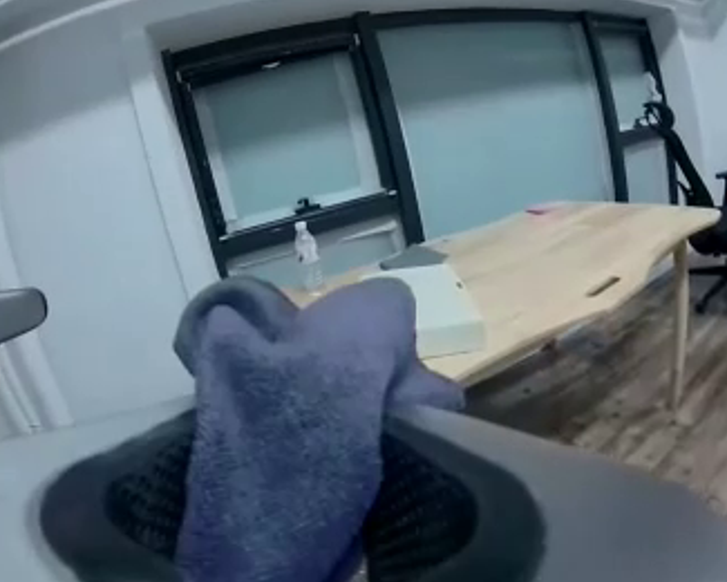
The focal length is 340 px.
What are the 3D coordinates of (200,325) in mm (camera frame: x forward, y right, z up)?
(98, -50, -12)

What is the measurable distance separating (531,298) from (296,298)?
650mm

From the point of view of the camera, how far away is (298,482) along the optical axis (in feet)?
0.29

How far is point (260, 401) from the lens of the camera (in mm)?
84

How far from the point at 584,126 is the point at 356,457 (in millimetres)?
2641

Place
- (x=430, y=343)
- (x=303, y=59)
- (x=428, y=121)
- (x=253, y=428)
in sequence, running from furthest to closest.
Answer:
(x=428, y=121) > (x=303, y=59) > (x=430, y=343) > (x=253, y=428)

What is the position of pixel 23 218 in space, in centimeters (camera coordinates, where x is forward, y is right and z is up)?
(83.4, -123.3, 22.0)

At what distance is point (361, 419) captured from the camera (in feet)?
0.30

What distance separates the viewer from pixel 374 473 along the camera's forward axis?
96mm

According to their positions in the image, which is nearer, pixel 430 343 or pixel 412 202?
pixel 430 343

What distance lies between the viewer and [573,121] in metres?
1.93

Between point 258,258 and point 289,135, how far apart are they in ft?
1.95

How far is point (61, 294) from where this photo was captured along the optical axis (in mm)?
964

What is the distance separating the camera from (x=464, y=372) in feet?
1.86

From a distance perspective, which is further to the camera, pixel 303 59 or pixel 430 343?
pixel 303 59

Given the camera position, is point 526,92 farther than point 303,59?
Yes

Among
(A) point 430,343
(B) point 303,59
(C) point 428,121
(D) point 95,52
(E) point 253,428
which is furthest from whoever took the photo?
(C) point 428,121

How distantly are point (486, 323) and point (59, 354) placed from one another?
4.862ft

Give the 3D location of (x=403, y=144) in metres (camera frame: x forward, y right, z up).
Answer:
(1.485, 0.204, 0.668)

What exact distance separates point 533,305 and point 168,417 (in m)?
0.75

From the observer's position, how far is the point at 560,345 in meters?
1.75

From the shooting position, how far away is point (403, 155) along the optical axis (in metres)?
1.50

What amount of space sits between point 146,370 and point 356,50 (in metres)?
1.69
